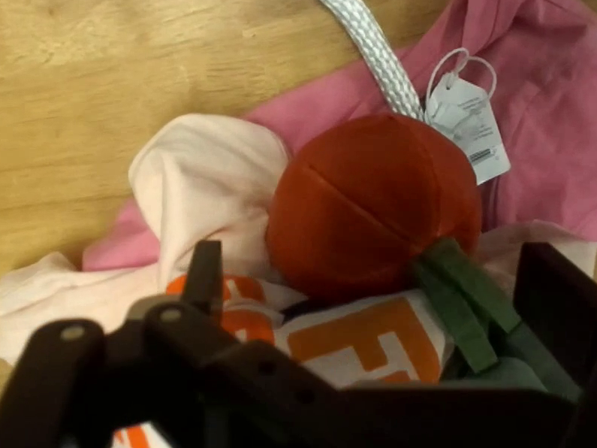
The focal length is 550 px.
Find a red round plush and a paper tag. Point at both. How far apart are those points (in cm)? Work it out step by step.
Red round plush: at (376, 193), depth ≈ 18.4 cm
Paper tag: at (460, 108), depth ≈ 24.4 cm
Difference across the image ≈ 6.1 cm
Depth difference = 24.4 - 18.4 = 6.0 cm
Distance = sqrt(difference across the image^2 + depth difference^2) = sqrt(6.1^2 + 6.0^2) = 8.6 cm
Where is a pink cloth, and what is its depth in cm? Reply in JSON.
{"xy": [583, 182], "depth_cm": 25.1}
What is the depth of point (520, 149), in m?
0.250
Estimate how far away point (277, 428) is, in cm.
8.0
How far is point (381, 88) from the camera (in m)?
0.249
